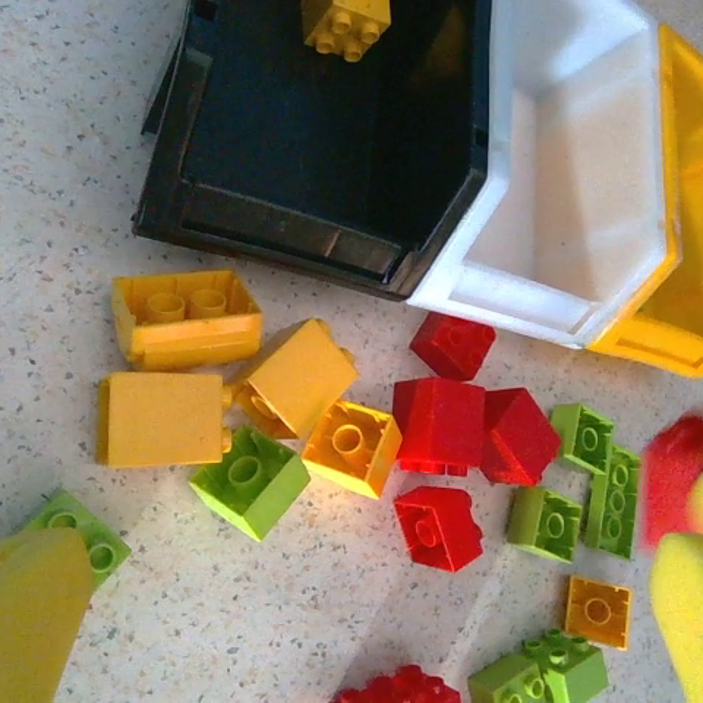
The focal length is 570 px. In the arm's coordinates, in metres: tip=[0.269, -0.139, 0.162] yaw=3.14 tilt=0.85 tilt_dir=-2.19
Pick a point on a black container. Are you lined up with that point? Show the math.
Black container: at (318, 147)
Where the gripper would land if lowered vertically: (153, 500)
Offset right in the image ≈ 0.065 m
Offset up in the image ≈ 0.164 m
Image right, in the arm's axes = (cos(yaw), sin(yaw)) = (cos(3.14), sin(3.14)) = (-1.000, 0.002)
Image up, in the arm's axes = (-sin(yaw), cos(yaw)) = (-0.002, -1.000)
Move = offset right · image right + offset up · image up = 0.065 · (-1.000, 0.002) + 0.164 · (-0.002, -1.000) = (-0.065, -0.164) m
Target = tip + move = (0.269, -0.139) + (-0.065, -0.164) = (0.204, -0.303) m
Length of the move = √((-0.065)² + (-0.164)²) = 0.176 m
Lined up (within 0.02 m)? 0.176 ≥ 0.02, so no
